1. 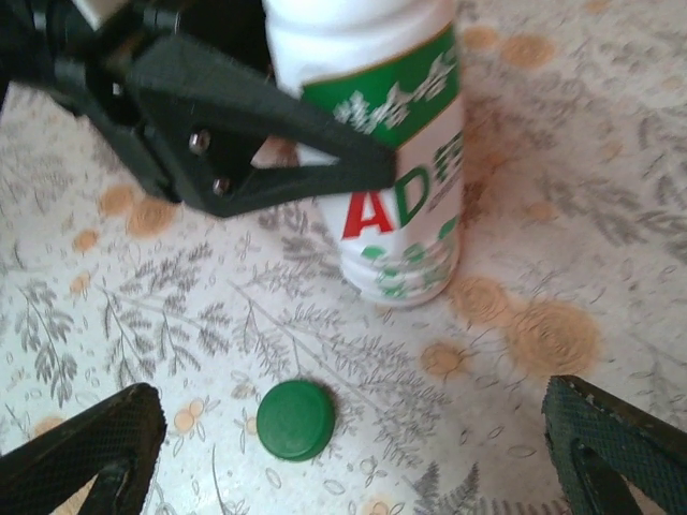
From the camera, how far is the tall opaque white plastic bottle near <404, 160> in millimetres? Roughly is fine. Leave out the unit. 136
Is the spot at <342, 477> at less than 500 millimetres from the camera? Yes
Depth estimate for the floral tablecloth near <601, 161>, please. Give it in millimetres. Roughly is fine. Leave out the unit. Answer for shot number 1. 253
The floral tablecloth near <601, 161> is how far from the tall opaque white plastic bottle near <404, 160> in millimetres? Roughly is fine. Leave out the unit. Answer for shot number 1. 184
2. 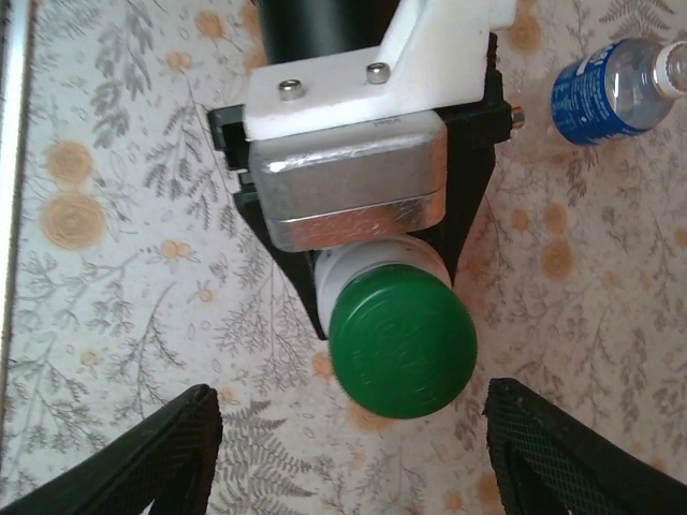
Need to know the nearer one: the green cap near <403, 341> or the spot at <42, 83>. green cap near <403, 341>
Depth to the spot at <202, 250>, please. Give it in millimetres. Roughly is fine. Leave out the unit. 309
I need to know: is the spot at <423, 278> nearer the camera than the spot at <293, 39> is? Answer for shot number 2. Yes
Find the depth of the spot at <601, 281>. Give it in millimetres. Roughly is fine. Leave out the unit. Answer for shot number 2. 410
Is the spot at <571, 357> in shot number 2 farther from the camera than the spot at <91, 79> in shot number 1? Yes
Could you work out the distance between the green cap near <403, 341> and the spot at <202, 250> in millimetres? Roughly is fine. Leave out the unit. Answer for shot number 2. 237
